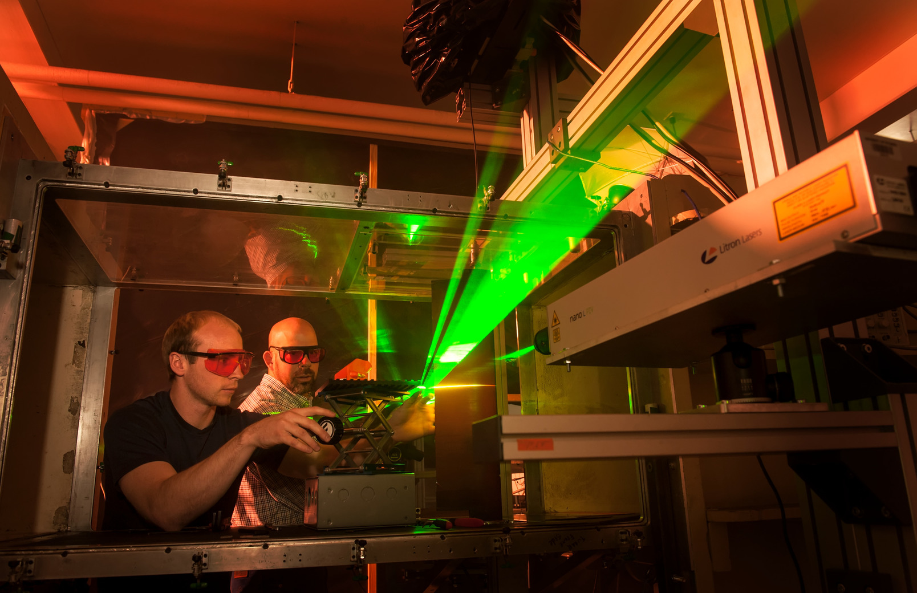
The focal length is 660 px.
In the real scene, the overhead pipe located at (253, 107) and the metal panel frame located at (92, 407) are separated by 1.26 meters, point to point.
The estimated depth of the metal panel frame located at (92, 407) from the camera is 1.62 meters.
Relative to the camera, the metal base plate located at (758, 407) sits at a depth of 0.94 meters.
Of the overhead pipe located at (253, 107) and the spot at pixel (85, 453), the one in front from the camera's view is the spot at pixel (85, 453).
